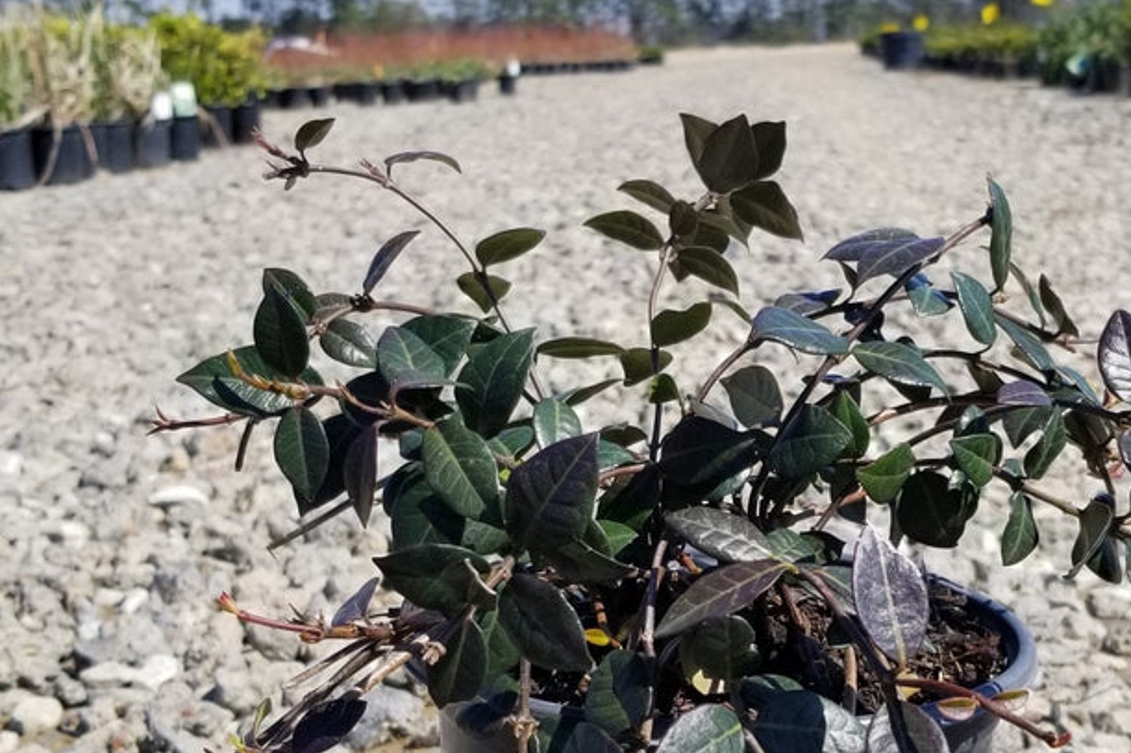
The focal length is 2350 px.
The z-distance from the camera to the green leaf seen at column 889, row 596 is 83 centimeters.
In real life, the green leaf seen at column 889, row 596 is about 5 centimeters long.
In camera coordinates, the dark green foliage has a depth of 91 centimeters.
